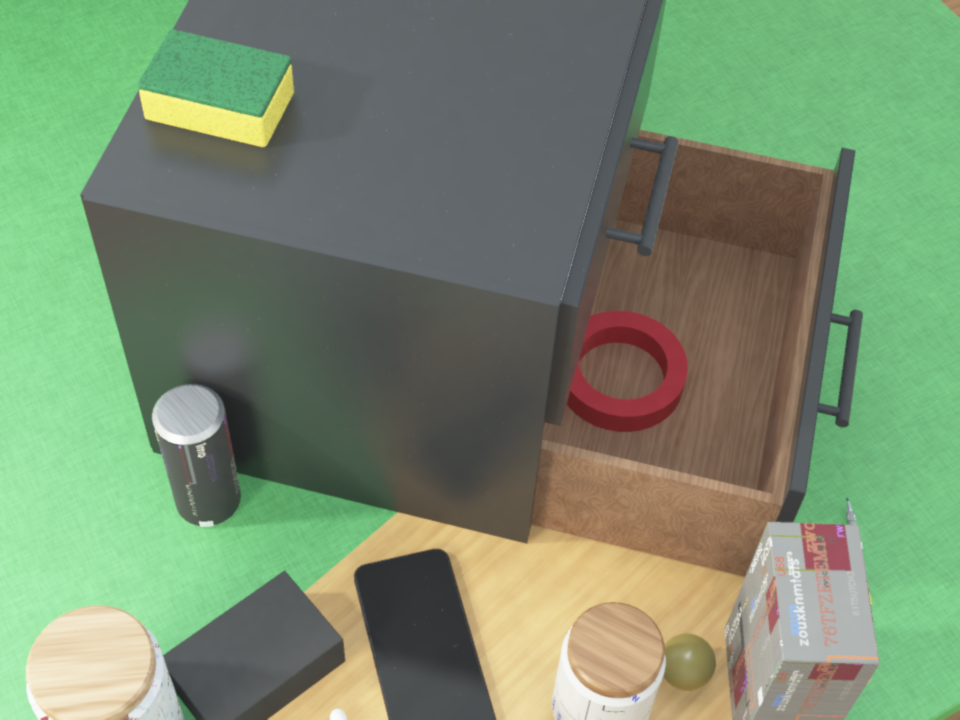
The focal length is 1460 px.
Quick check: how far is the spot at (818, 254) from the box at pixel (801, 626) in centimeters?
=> 36.6 cm
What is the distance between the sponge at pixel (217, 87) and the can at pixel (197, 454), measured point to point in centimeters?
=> 27.7 cm
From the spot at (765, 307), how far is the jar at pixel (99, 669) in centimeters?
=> 66.8 cm
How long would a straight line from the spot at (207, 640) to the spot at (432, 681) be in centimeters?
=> 17.0 cm
